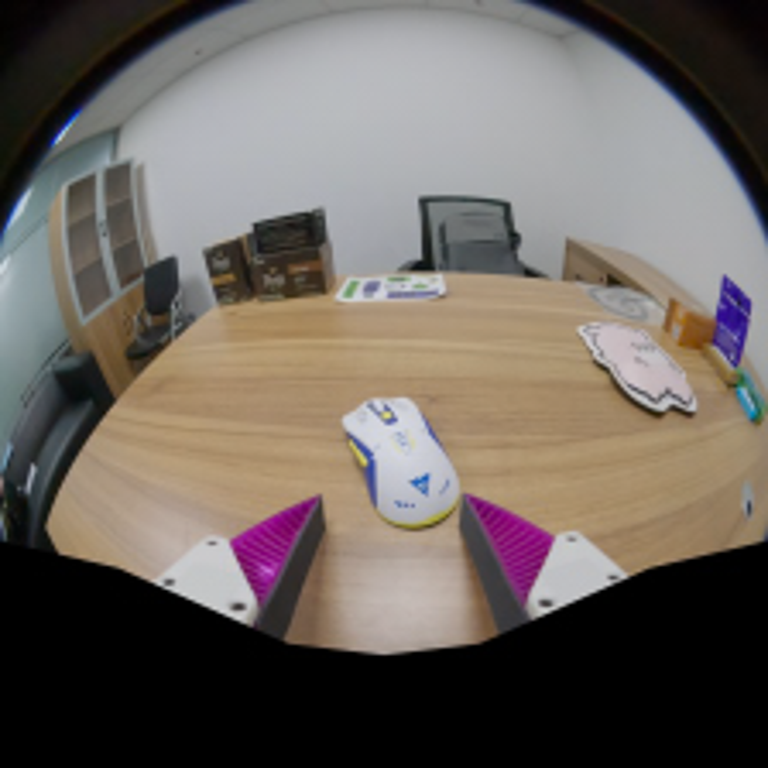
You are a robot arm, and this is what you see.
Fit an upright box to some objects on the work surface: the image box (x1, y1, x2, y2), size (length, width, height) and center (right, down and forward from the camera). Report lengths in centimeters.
- white computer mouse: [343, 398, 459, 528]; [10.5, 5.9, 3.5]; [1.1, 5.6, 21.7] cm

